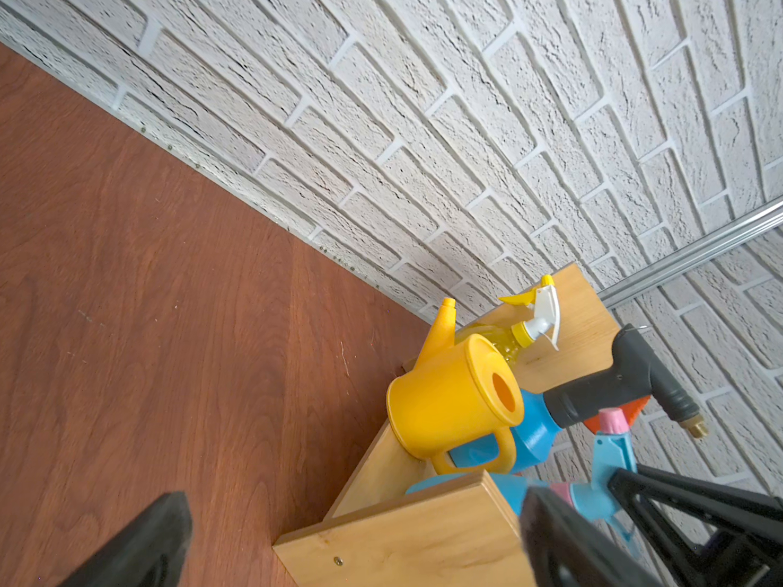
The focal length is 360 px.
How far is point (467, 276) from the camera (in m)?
0.745
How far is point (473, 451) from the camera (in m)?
0.434
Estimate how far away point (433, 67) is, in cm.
45.8
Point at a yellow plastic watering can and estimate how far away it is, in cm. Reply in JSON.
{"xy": [457, 399], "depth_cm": 35.8}
